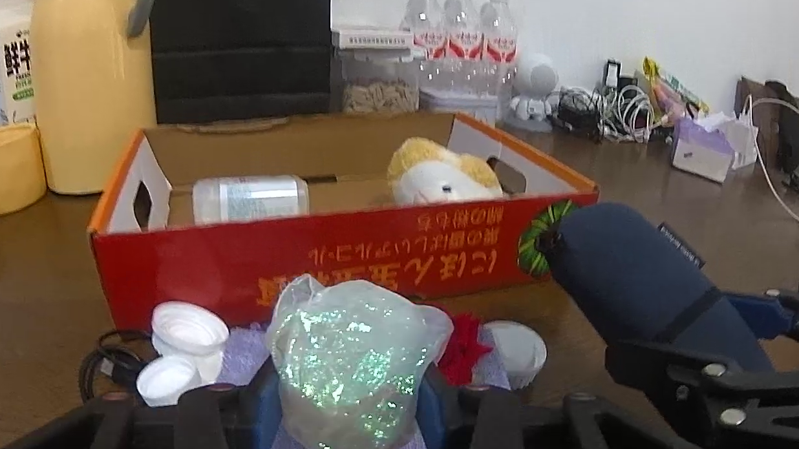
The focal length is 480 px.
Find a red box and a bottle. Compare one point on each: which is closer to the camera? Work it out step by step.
Red box: pixel (328, 262), depth ≈ 27.2 cm
Bottle: pixel (251, 199), depth ≈ 33.7 cm
Depths: 27.2 < 33.7
Closer: red box
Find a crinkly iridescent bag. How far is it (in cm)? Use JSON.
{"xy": [354, 372], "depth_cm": 13.2}
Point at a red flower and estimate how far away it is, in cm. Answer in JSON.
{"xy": [467, 346], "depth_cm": 22.0}
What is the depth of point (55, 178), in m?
0.448
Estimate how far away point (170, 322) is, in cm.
23.5
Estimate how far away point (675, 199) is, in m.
0.514
